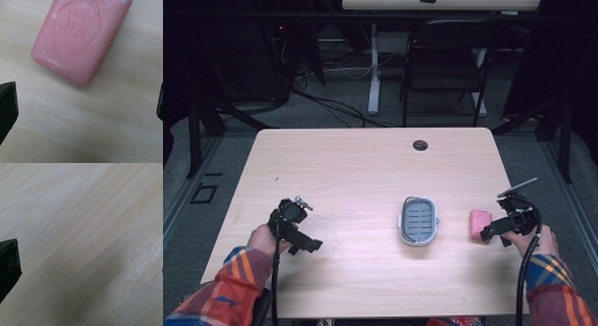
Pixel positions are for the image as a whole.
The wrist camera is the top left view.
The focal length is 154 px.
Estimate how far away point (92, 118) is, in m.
0.15
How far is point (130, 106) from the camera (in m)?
0.14
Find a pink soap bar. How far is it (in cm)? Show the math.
Position in the image: (82, 36)
Endpoints: (49, 12), (110, 42)
Size in the image = √((110 - 49)² + (42 - 12)²) = 68 px
Real size ≈ 5.2 cm
Depth = focal length × real size / size in the image = 154 × 5.2 / 68 = 11.8 cm
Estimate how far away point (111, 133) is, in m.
0.15
